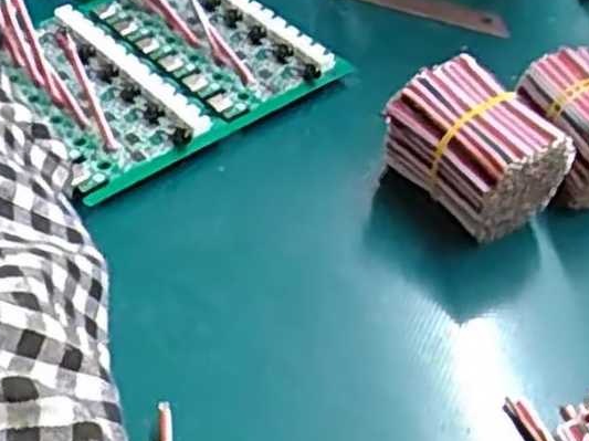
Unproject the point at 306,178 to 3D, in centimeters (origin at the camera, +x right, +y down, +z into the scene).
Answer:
(0.4, -1.5, 31.2)

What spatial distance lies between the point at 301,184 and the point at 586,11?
0.572 feet

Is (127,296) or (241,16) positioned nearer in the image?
(127,296)

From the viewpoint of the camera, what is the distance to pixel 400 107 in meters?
0.28

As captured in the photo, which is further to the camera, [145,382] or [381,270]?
[381,270]

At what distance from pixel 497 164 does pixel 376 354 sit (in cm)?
6.9

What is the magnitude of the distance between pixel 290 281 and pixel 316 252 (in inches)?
0.63

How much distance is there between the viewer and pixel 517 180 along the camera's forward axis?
0.26m

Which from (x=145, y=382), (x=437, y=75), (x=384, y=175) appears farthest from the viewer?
(x=384, y=175)

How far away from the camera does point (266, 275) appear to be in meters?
0.28

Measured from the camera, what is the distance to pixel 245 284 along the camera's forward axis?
0.28 metres

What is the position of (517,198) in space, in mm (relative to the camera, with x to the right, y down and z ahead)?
(73, -7, 275)

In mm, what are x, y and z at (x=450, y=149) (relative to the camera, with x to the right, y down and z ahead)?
(50, -23, 271)

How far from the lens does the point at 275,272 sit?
11.15 inches

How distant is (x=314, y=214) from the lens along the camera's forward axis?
30.1 cm

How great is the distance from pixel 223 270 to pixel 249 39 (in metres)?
0.11

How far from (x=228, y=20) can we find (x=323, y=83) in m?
0.05

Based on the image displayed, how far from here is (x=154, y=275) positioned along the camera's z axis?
0.28 metres

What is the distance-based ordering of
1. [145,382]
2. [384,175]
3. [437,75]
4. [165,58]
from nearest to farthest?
[145,382] < [437,75] < [384,175] < [165,58]

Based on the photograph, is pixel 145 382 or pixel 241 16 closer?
pixel 145 382

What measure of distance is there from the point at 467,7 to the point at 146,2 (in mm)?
147

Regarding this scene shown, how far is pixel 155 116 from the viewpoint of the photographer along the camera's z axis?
0.32m

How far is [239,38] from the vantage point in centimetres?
35.0
